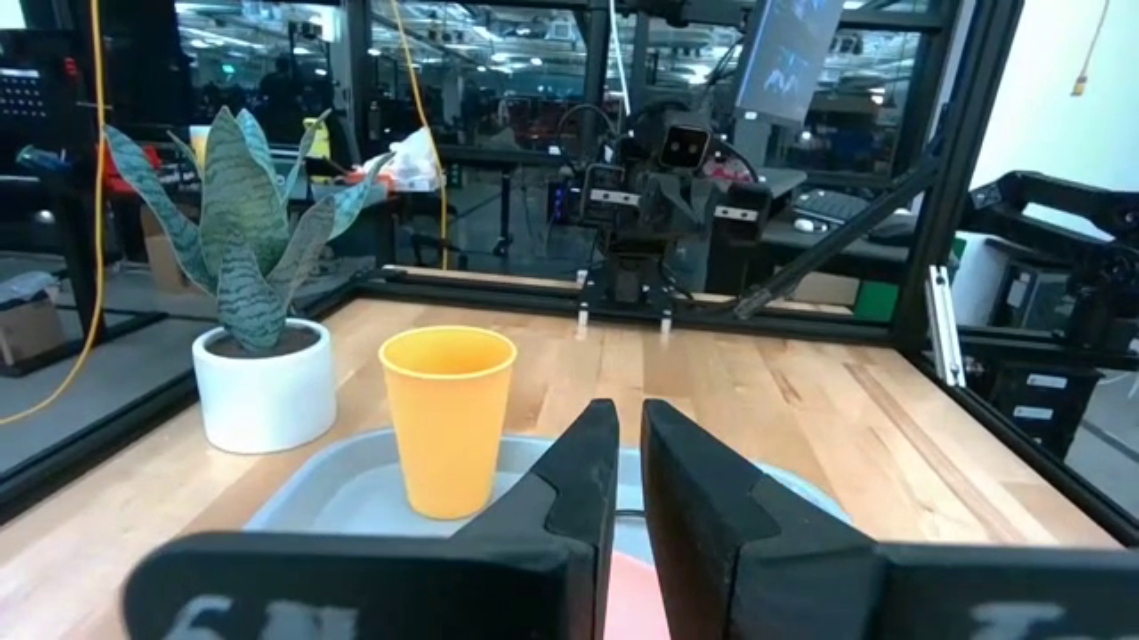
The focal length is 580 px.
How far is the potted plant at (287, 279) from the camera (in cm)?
42.8
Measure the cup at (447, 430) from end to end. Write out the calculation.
Actual span ≈ 12.3 cm
Edges: (447, 326), (447, 518)
Span in the image = 518 - 326 = 192 px
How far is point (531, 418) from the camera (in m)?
0.508
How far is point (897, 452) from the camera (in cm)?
49.9
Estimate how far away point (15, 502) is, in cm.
34.5
